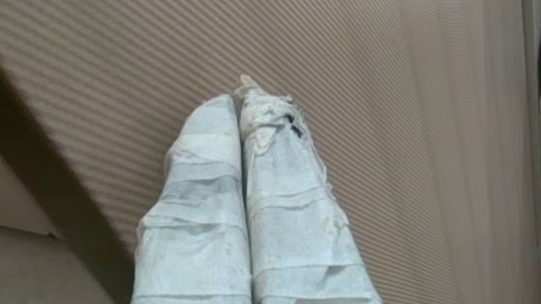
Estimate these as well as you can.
farther from camera: point [273, 137] or point [10, 233]?
Answer:
Point [10, 233].
Figure out whether point [201, 131] or point [71, 278] is nearer the camera.
Answer:
Point [201, 131].
Where along the depth axis is point [10, 219], counting from the camera?
Answer:
1.26 meters.
